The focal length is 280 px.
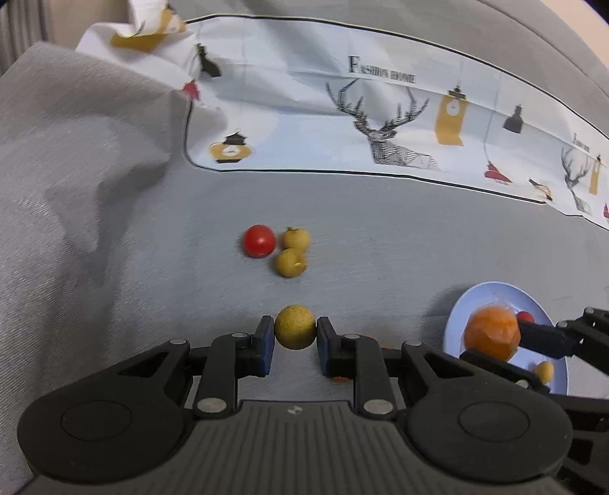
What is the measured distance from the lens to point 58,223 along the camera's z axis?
0.12 metres

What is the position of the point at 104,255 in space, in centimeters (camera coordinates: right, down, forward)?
(-15.2, 0.1, 18.6)

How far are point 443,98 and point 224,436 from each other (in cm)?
56.4

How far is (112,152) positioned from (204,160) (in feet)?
0.62

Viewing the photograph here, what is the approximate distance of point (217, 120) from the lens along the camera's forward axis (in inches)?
14.29

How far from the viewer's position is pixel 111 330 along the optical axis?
0.19 meters

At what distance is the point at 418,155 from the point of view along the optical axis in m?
0.42

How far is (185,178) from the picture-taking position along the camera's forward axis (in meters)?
0.32

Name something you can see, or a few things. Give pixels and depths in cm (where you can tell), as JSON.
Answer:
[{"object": "small yellow fruit", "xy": [544, 371]}, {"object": "tomato", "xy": [258, 241], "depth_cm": 26.3}, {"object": "yellow-green fruit", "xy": [294, 327], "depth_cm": 14.2}]

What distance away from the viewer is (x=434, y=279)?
0.939 feet

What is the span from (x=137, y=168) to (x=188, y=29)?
0.23 meters

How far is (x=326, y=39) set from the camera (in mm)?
338

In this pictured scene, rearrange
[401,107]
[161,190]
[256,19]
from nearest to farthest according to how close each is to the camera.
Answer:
[161,190] → [256,19] → [401,107]

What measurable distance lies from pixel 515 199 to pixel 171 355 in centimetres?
56.6

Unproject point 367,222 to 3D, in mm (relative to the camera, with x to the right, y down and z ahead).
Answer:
(83, -37, 322)

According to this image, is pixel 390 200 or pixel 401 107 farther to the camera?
pixel 401 107

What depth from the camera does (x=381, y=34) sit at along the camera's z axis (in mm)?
338

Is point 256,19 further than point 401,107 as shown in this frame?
No
